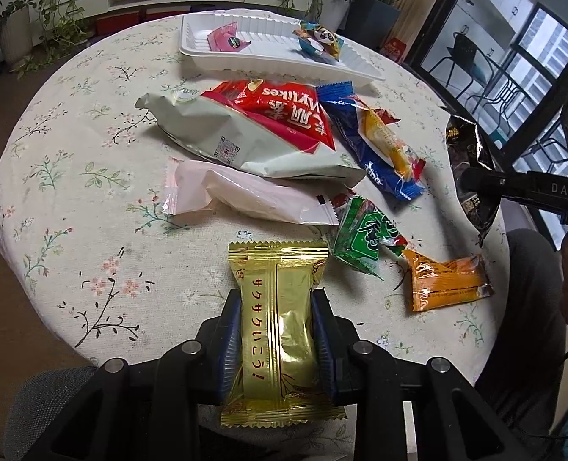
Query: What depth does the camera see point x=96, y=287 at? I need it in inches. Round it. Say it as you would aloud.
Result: five inches
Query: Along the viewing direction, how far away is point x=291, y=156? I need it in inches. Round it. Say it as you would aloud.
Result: seven inches
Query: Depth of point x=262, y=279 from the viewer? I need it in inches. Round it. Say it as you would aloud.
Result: five inches
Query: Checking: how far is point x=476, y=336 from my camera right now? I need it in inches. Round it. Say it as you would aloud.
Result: six inches
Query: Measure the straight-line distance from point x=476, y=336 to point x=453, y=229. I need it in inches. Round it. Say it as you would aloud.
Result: four inches
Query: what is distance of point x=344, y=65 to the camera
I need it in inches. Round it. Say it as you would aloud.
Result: fourteen inches
